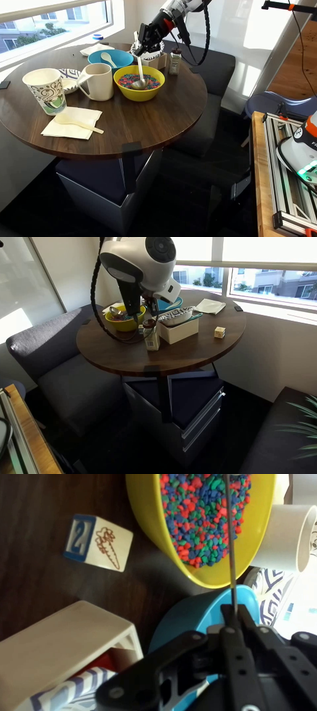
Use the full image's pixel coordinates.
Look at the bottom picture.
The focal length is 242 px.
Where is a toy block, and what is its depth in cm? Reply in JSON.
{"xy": [109, 545], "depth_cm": 15.9}
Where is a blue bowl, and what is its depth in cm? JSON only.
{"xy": [178, 615], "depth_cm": 23.4}
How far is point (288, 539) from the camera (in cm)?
25.5
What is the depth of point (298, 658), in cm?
9.8
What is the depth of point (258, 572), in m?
0.369
